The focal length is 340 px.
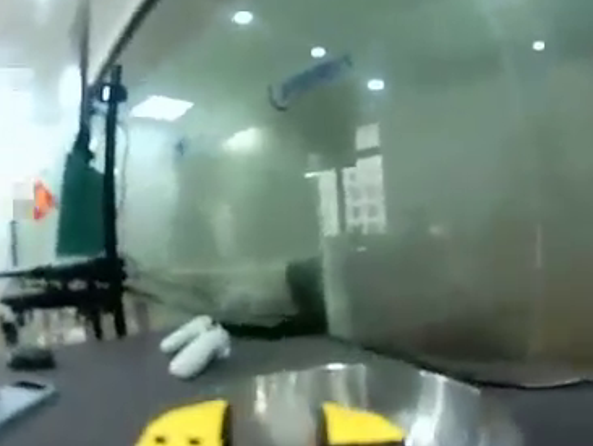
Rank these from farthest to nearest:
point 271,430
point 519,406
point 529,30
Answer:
point 529,30, point 519,406, point 271,430

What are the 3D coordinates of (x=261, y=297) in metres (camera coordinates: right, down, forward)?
(-0.085, 0.183, 0.823)

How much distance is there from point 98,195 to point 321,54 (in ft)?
2.144

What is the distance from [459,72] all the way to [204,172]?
76.3 centimetres

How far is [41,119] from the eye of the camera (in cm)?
241.6

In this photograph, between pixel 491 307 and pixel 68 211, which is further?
pixel 68 211

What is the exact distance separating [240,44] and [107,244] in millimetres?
646

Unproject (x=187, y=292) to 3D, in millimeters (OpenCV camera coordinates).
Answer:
(-374, 237, 1110)

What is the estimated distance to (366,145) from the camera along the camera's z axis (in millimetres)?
587

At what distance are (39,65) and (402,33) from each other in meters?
3.000

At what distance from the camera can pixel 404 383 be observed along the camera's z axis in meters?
0.217

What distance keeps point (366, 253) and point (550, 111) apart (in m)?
0.397

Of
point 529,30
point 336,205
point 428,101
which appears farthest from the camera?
point 336,205

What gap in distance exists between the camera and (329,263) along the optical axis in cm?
67.2

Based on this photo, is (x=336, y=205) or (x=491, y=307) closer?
(x=491, y=307)

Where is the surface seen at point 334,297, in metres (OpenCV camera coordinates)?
(0.077, 0.148, 0.667)

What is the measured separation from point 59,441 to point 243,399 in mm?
222

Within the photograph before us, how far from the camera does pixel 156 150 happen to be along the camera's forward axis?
129.2 centimetres

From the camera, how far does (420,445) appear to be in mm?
172

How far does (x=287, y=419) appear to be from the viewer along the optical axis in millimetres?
214

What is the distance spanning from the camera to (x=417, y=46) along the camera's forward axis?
1.627ft

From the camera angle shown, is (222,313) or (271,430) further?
(222,313)

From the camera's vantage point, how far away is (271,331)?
2.141ft
